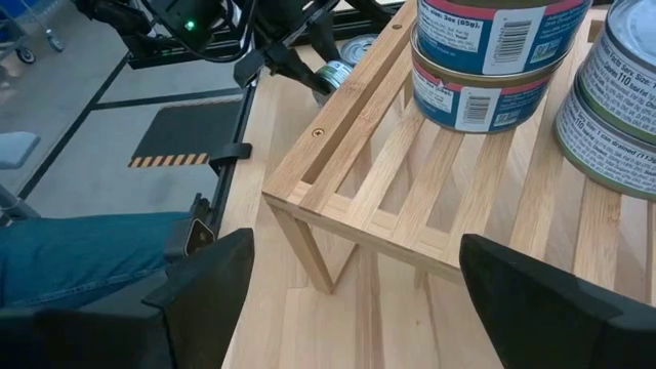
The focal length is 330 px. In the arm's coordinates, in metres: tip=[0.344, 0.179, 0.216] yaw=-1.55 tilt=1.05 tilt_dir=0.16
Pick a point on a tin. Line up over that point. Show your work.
Tin: pixel (493, 37)
Going straight down, the gripper lands at: (380, 301)
Error right in the picture ≈ 0.066 m
Error up in the picture ≈ 0.092 m
Picture right, in the arm's axes = (cos(yaw), sin(yaw)) = (cos(-1.55), sin(-1.55)) = (0.021, -1.000)
Picture up, in the arm's axes = (-sin(yaw), cos(yaw)) = (1.000, 0.021)
Move = error right · picture right + error up · picture up = 0.066 · (0.021, -1.000) + 0.092 · (1.000, 0.021) = (0.093, -0.064) m
Goal = tip + move = (0.344, 0.179) + (0.093, -0.064) = (0.437, 0.115) m
Length of the move = √(0.093² + (-0.064)²) = 0.113 m
Lined up already (within 0.02 m)? 0.113 ≥ 0.02, so no
